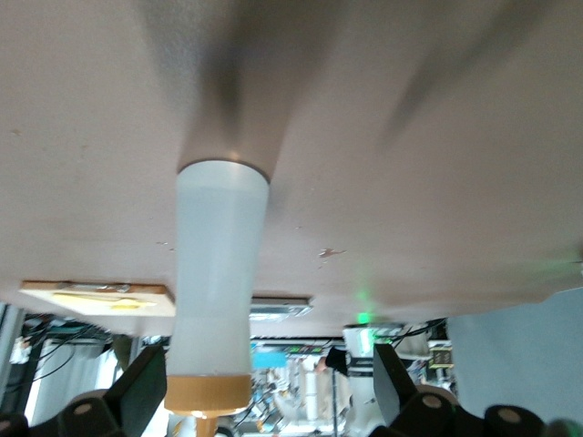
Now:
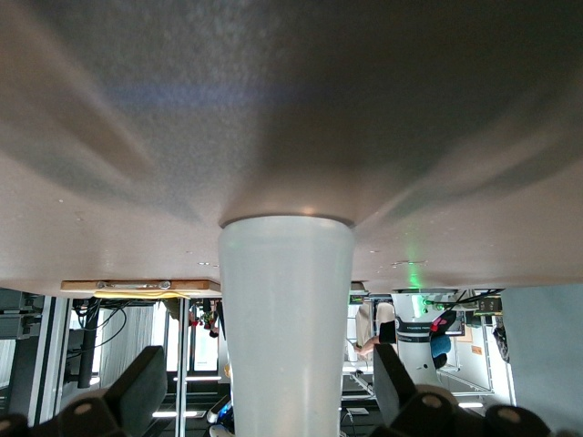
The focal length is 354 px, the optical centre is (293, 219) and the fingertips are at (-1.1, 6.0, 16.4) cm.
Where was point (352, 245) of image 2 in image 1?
[266, 198]
